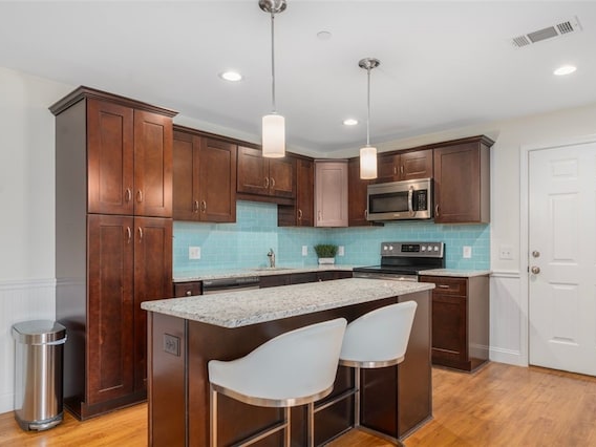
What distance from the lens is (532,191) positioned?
13.1 ft

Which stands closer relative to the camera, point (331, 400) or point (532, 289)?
point (331, 400)

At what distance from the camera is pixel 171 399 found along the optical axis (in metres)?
1.86

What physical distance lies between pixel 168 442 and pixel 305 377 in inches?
29.1

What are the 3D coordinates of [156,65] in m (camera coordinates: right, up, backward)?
(-0.98, 1.10, -2.92)

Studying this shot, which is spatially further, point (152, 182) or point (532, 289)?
point (532, 289)

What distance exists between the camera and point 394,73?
9.96 ft

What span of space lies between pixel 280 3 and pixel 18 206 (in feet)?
7.70

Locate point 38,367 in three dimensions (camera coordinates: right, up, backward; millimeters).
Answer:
(-1698, -945, -2750)

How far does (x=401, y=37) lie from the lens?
2481 millimetres

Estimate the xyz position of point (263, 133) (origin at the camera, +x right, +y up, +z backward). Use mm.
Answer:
(-175, 462, -2134)

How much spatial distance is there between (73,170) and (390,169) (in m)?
3.17

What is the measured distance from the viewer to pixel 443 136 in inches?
181

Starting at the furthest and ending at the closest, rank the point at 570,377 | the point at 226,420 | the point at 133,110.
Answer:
the point at 570,377 > the point at 133,110 > the point at 226,420

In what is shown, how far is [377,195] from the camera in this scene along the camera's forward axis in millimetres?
4759

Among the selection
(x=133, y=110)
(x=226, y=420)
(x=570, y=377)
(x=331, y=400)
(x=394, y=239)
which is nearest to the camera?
(x=226, y=420)

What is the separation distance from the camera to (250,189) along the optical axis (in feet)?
14.3

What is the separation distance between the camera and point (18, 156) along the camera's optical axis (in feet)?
9.95

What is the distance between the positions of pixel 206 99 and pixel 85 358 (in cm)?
223

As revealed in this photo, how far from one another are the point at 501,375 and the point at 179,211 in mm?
3270

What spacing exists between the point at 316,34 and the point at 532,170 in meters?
2.75

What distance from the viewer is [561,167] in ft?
12.5

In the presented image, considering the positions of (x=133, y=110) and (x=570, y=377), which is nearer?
(x=133, y=110)
